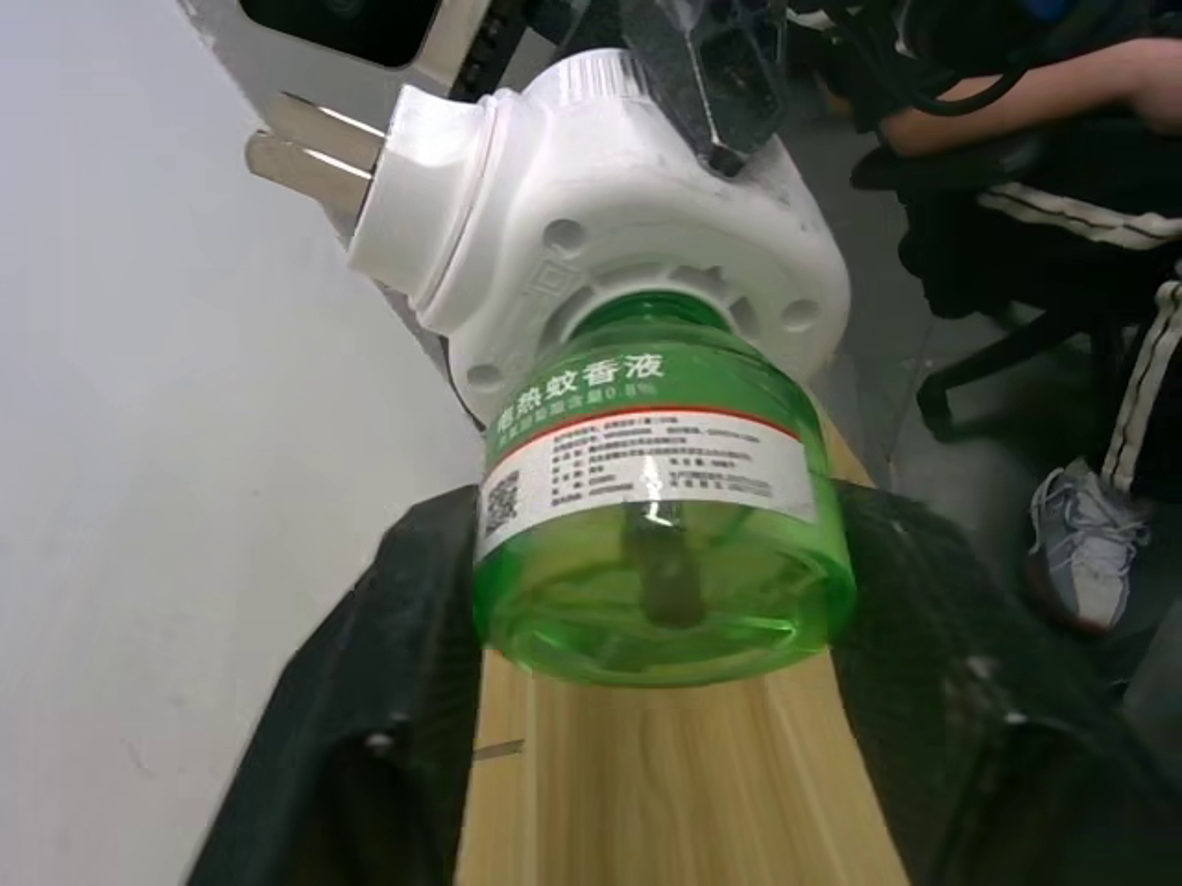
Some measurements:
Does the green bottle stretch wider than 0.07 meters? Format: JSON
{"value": false}
